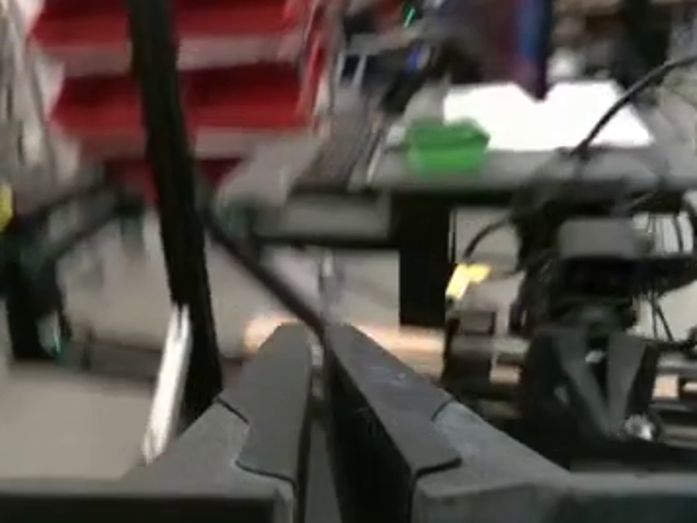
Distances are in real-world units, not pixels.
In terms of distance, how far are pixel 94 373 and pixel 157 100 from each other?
16.46 inches

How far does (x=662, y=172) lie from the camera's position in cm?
91.3

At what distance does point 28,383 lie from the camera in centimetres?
80.2

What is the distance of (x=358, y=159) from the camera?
1392 millimetres

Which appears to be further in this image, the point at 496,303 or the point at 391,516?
the point at 496,303

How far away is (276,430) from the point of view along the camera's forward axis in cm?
6.8

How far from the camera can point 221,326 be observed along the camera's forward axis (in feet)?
2.63

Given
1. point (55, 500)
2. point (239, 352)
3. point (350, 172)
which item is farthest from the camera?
point (350, 172)

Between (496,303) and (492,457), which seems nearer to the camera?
(492,457)

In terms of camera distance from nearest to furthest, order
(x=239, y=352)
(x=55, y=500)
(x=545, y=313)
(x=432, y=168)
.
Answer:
(x=55, y=500) < (x=545, y=313) < (x=239, y=352) < (x=432, y=168)

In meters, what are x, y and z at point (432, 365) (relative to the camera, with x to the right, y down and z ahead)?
(0.088, 0.114, 0.715)

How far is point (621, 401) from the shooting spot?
43.6cm

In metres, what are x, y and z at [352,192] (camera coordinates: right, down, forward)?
(0.003, -0.136, 1.240)

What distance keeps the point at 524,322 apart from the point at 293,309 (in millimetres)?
280

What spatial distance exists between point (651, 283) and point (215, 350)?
434mm

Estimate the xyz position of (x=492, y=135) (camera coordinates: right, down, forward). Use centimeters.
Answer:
(23.2, -20.9, 108.2)

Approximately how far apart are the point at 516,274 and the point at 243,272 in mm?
303

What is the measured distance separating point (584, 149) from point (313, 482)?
1.202ft

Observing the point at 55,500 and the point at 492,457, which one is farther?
the point at 492,457

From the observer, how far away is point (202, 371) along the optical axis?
27.51 inches

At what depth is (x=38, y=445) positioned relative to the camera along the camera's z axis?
0.70 metres

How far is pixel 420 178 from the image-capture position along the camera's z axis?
96.1cm

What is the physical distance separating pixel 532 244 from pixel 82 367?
58.9 centimetres
